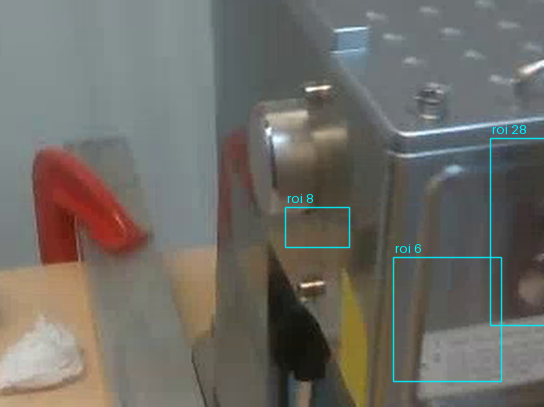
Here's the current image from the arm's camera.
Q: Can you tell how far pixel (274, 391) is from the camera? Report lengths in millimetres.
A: 463
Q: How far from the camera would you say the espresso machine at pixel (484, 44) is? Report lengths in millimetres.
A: 329
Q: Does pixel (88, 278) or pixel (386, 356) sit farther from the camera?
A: pixel (88, 278)
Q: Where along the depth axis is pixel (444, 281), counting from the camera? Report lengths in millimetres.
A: 305
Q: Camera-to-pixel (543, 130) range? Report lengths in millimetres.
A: 288
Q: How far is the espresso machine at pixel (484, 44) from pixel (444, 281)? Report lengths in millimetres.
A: 72
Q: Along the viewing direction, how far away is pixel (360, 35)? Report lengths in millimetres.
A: 328
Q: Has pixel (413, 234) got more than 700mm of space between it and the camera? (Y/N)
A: N
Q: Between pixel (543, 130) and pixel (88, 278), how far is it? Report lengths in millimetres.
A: 465
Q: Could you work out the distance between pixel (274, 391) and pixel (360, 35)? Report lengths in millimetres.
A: 187
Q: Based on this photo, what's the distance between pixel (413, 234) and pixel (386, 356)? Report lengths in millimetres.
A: 42
